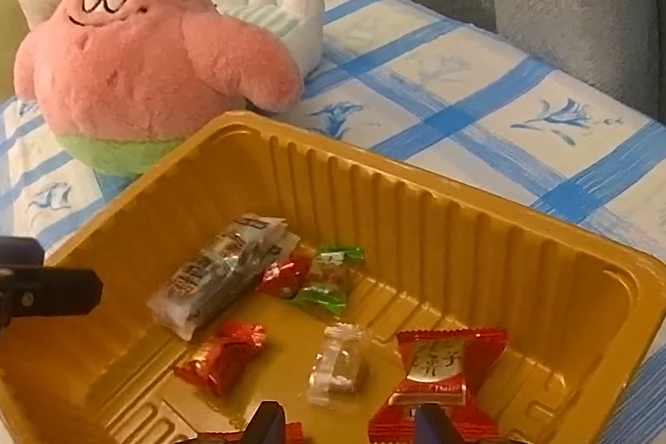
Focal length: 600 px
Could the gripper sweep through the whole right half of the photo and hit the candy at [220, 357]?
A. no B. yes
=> A.
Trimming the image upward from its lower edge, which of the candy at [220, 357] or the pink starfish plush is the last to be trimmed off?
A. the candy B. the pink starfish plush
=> B.
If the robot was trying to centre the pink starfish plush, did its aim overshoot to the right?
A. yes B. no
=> A.
